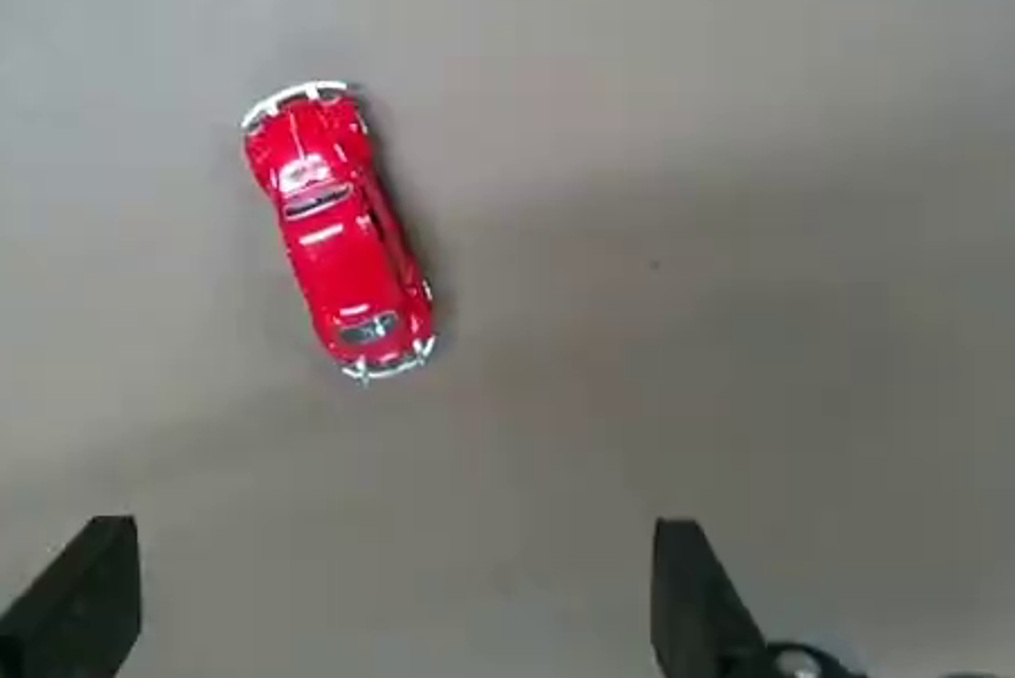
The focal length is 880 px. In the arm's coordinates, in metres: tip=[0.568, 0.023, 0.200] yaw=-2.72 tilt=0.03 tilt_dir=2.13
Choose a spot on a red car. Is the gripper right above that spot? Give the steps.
Red car: at (304, 136)
Spot straight below the gripper: (432, 304)
Error right in the image ~ -0.045 m
Error up in the image ~ 0.065 m
Image right, in the arm's axes = (cos(yaw), sin(yaw)) = (cos(-2.72), sin(-2.72)) = (-0.912, -0.409)
Image up, in the arm's axes = (-sin(yaw), cos(yaw)) = (0.409, -0.912)
Move = error right * image right + error up * image up = -0.045 * (-0.912, -0.409) + 0.065 * (0.409, -0.912) = (0.068, -0.041) m
Target = tip + move = (0.568, 0.023) + (0.068, -0.041) = (0.636, -0.018) m
Length of the move = sqrt(0.068**2 + (-0.041)**2) = 0.079 m
Lined up (within 0.02 m)? 0.079 >= 0.02, so no
